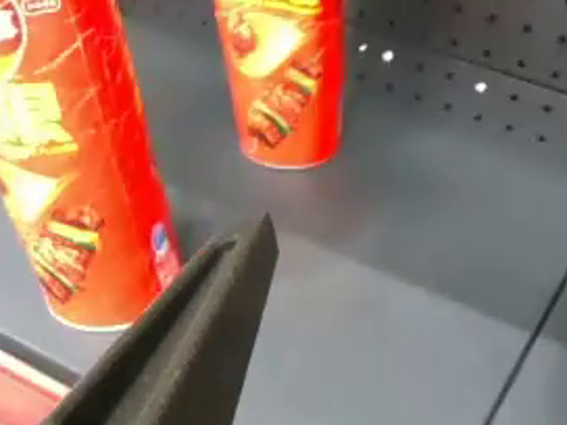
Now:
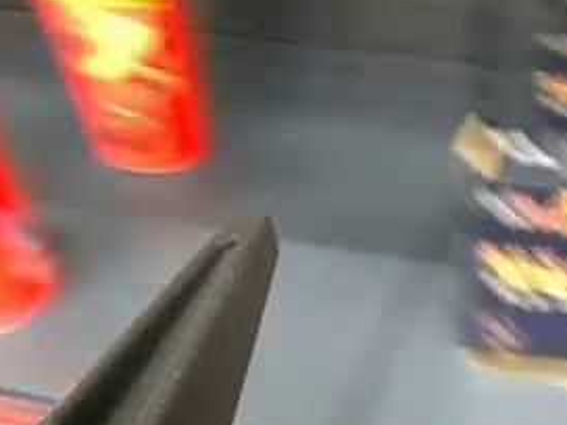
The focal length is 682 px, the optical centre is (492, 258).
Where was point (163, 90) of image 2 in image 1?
[308, 95]
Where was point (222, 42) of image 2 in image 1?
[372, 40]
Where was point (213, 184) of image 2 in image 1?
[338, 195]
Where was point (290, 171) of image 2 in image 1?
[415, 194]
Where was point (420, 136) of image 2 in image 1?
[551, 176]
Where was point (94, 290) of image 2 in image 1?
hidden
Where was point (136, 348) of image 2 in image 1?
on the gripper
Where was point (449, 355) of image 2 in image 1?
out of view
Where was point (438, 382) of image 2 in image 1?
out of view
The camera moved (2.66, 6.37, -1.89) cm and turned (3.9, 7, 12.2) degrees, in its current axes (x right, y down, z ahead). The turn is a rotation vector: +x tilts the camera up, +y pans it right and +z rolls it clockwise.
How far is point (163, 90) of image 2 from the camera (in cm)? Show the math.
Same point in image 1: (308, 95)
Lens distortion: small
With the camera's turn undone = (308, 95) rotated by (-3.9, -7, -12.2) degrees = (192, 190)
Shift in y = 190 - 90 = 100 px
Pixels from centre = 190 - 258 = -68 px
Depth = (focal length * move down - pixels from centre * move ahead) / shift = (682 * 6.37 - (-68) * (-1.89)) / 100 = (4344.34 - 128.52) / 100 = 4215.82 / 100 = 42.2 cm
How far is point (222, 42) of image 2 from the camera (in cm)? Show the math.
Same point in image 1: (372, 40)
Lens distortion: small
With the camera's turn undone = (372, 40) rotated by (-3.9, -7, -12.2) degrees = (248, 123)
Shift in y = 123 - 42 = 81 px
Pixels from centre = 123 - 258 = -135 px
Depth = (focal length * move down - pixels from centre * move ahead) / shift = (682 * 6.37 - (-135) * (-1.89)) / 81 = (4344.34 - 255.15) / 81 = 4089.19 / 81 = 50.5 cm
